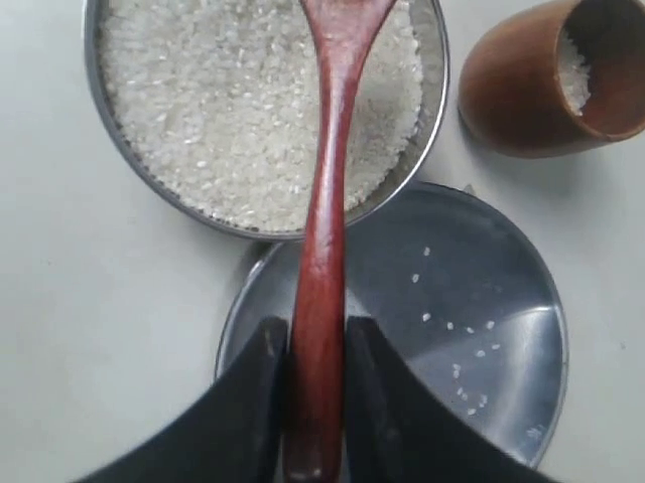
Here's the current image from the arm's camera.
Query: Seen from the camera, which is farther off, the spot at 324,347 or the spot at 149,418? Format: JSON
Result: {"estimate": "spot at 149,418"}
Query: how far away is the spot at 336,349 from the camera in this shot
In centimetres, please. Format: JSON
Result: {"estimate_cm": 10.6}
Query: Please tell me the depth of the spot at 287,360 as seen from the camera. In centimetres, please. Format: JSON
Result: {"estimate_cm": 10.3}
Query: Depth to the spot at 384,150, please. In centimetres, please. Format: JSON
Result: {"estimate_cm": 20.7}
Query: Can you see whether the spot at 449,366 or the spot at 182,56 is farther from the camera? Format: JSON
Result: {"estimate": "spot at 449,366"}
